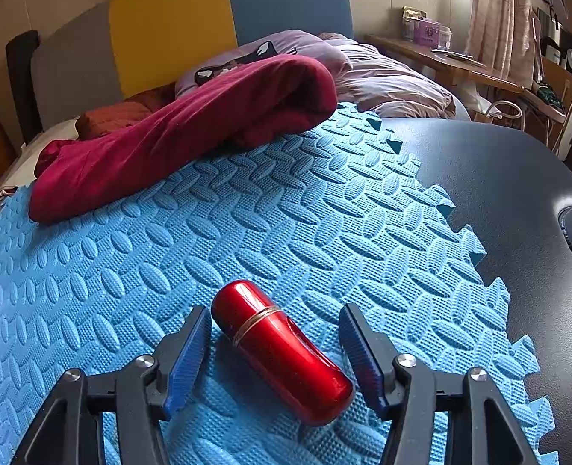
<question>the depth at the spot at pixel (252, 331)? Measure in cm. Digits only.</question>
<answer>9.8</answer>
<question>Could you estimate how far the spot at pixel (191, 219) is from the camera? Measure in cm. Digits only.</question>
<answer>17.3</answer>
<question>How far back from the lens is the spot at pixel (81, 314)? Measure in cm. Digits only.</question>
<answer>12.4</answer>
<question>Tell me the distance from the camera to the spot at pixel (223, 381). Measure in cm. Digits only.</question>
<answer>10.5</answer>
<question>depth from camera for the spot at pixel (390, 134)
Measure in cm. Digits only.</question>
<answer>24.7</answer>
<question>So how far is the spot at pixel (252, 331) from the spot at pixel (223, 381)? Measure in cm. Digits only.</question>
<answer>3.4</answer>
